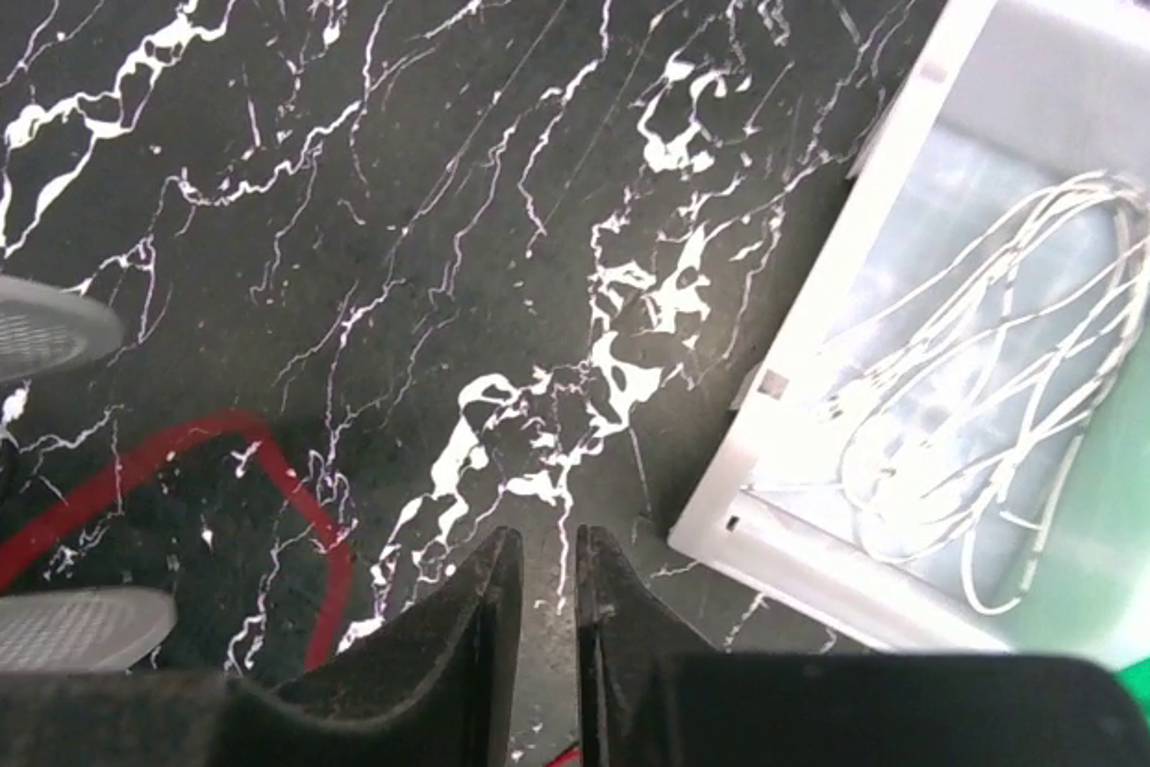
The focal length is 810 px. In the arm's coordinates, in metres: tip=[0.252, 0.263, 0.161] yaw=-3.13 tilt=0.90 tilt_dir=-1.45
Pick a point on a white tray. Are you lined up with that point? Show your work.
White tray: pixel (912, 145)
Spot straight below the gripper: (616, 504)
Error right in the picture ≈ 0.084 m
Error up in the picture ≈ 0.095 m
Picture right, in the arm's axes = (cos(yaw), sin(yaw)) = (cos(-3.13), sin(-3.13)) = (-1.000, -0.012)
Picture up, in the arm's axes = (-sin(yaw), cos(yaw)) = (0.012, -1.000)
Move = error right × picture right + error up × picture up = 0.084 × (-1.000, -0.012) + 0.095 × (0.012, -1.000) = (-0.083, -0.096) m
Target = tip + move = (0.252, 0.263) + (-0.083, -0.096) = (0.169, 0.167) m
Distance to move = √((-0.083)² + (-0.096)²) = 0.127 m
Lined up (within 0.02 m)? 0.127 ≥ 0.02, so no
